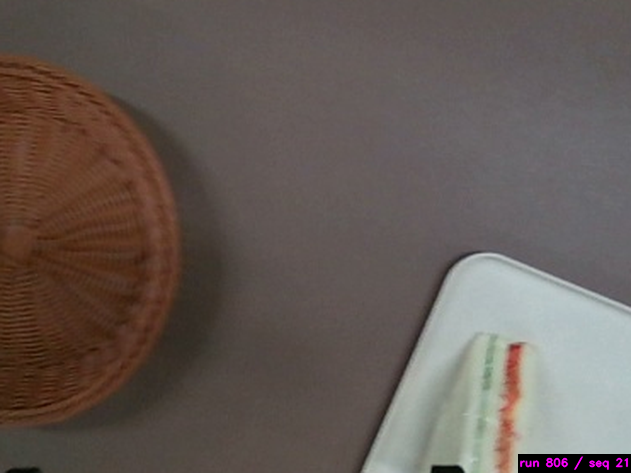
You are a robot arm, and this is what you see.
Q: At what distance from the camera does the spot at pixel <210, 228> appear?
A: 558 mm.
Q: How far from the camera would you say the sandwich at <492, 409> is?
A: 546 mm.
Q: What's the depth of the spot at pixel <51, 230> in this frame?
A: 556 mm.
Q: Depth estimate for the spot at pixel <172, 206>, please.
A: 508 mm.
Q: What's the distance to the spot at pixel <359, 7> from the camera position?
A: 538 mm.
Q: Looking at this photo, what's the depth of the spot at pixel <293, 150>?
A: 549 mm.
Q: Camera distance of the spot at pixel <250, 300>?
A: 560 mm.
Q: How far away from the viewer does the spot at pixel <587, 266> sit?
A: 537 mm.
